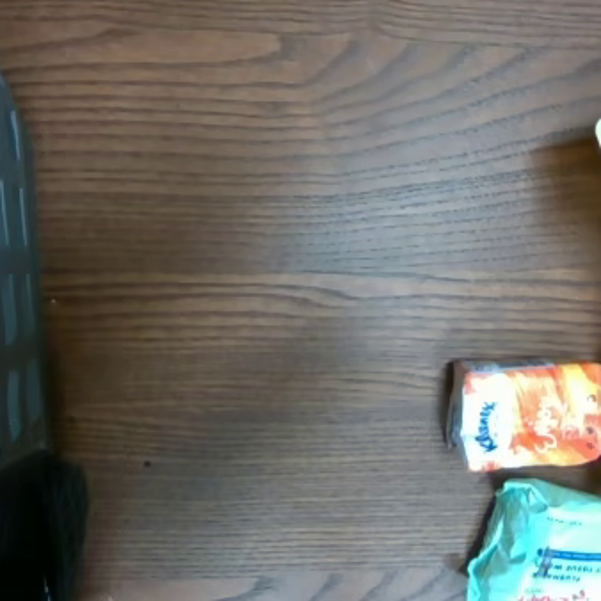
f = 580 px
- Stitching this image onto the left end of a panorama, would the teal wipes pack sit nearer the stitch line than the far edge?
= yes
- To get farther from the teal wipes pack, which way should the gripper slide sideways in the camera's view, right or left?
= left
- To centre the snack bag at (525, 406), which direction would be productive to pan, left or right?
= right
